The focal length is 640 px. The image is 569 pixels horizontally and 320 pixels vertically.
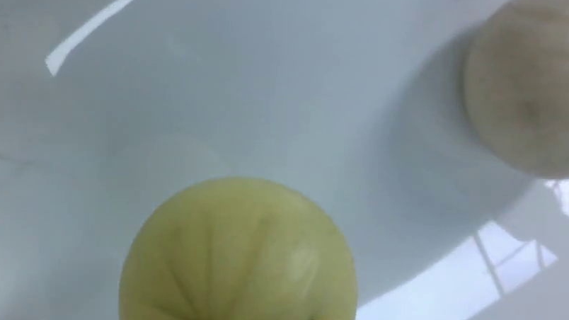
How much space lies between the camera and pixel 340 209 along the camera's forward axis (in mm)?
195

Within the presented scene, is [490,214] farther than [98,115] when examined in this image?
Yes

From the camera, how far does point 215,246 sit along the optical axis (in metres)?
0.109

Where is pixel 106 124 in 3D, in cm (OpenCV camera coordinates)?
(-4.7, -1.0, 16.6)

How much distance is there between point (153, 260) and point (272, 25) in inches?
3.57

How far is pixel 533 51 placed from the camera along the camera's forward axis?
0.558 ft

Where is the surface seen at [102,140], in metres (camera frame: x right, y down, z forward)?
(-0.048, -0.005, 0.166)

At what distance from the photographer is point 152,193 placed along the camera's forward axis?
0.568ft

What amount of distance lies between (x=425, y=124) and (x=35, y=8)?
0.117 metres

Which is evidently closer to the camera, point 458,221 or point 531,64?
point 531,64

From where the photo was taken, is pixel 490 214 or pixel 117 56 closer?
pixel 117 56

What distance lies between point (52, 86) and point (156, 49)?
0.029 metres

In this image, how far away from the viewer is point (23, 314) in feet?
0.520

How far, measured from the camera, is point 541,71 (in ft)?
0.553

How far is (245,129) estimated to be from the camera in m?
0.182

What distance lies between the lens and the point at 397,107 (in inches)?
7.78

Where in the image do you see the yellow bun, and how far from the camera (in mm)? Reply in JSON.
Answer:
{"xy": [240, 252], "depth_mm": 108}

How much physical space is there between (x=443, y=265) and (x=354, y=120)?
57 millimetres
